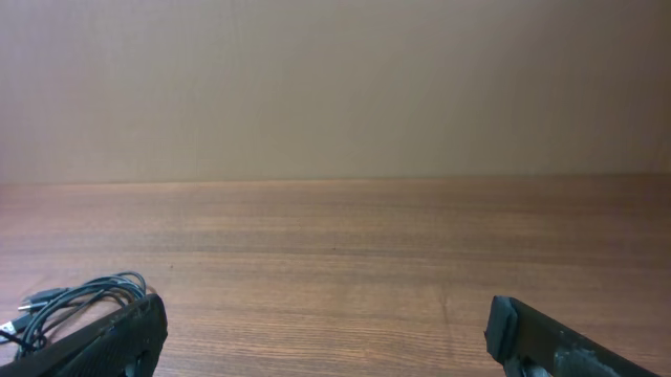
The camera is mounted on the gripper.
- the spot at pixel x=93, y=305 observed depth: 0.37 m.
- 3D distance between the spot at pixel x=425, y=163 and the spot at pixel x=416, y=195: 0.08 m.
- viewer distance to the spot at pixel x=193, y=177: 0.67 m.
- camera range to the spot at pixel x=527, y=73: 0.53 m.
- depth reading for the spot at pixel x=416, y=195: 0.56 m.
- depth reading for the spot at pixel x=434, y=52: 0.53 m.
- the spot at pixel x=58, y=98 camera range: 0.63 m.
